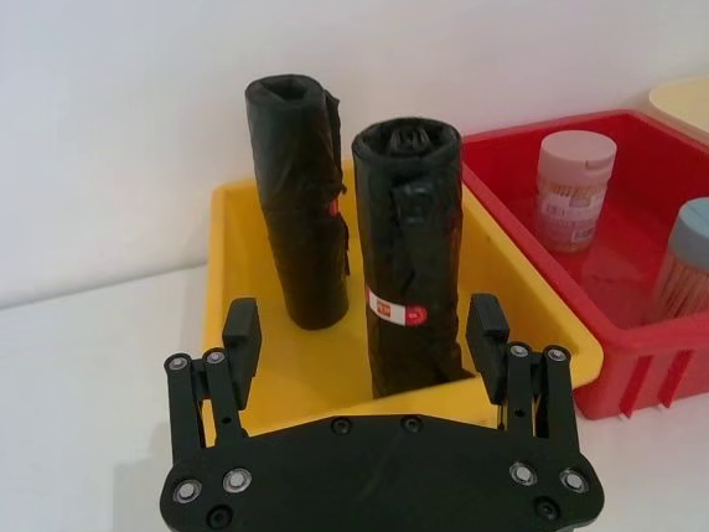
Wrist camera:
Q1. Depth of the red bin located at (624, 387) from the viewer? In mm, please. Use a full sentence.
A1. In camera coordinates, the red bin located at (624, 387) has a depth of 251 millimetres.

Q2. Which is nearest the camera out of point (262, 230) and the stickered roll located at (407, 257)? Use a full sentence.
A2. Between point (262, 230) and the stickered roll located at (407, 257), the one closer to the camera is the stickered roll located at (407, 257).

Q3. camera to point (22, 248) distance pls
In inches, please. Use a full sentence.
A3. The z-distance from the camera to point (22, 248) is 13.8 inches.

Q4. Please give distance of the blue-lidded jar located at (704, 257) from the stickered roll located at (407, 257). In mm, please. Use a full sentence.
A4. distance from the blue-lidded jar located at (704, 257) to the stickered roll located at (407, 257) is roughly 174 millimetres

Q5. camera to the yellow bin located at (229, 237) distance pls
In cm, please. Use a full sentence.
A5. In this image, the depth of the yellow bin located at (229, 237) is roughly 33.9 centimetres.

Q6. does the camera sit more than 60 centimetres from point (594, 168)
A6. No

